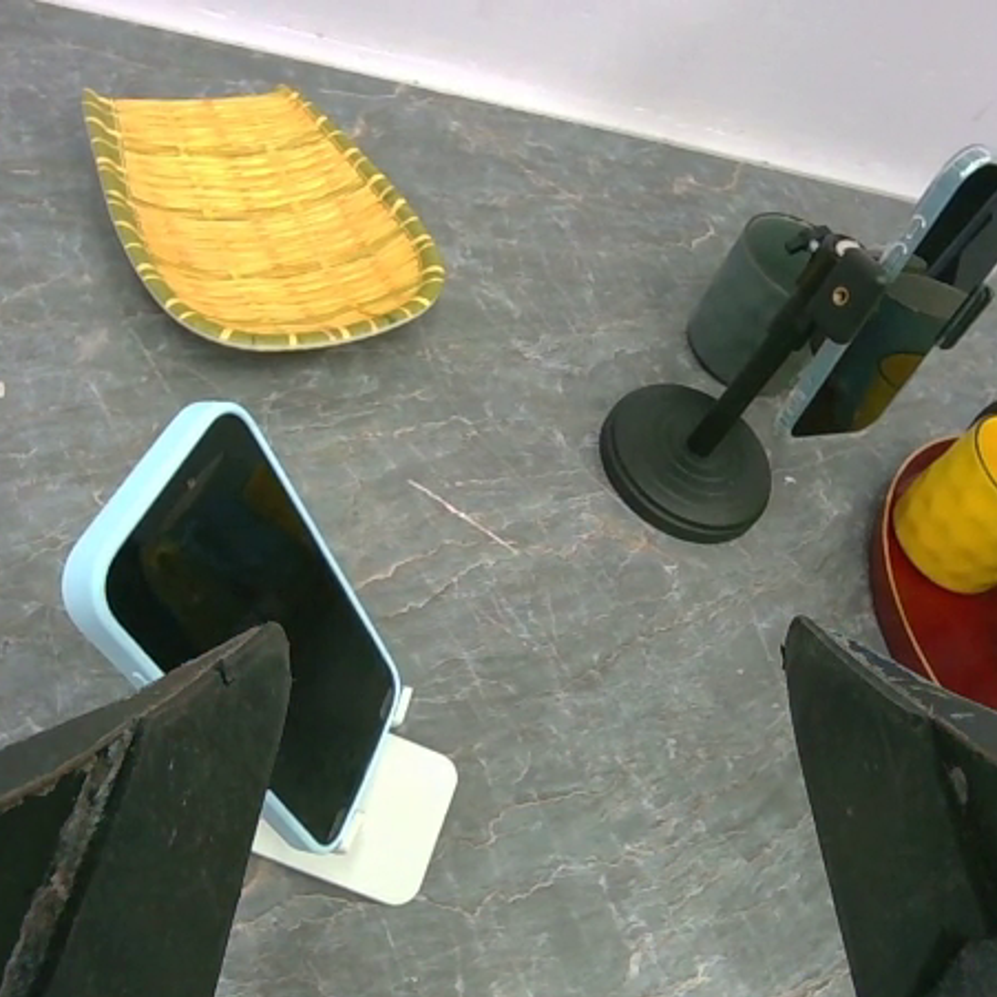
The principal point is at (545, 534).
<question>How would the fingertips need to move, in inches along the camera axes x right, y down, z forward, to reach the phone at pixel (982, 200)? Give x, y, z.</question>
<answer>[7.1, -6.1, 7.9]</answer>
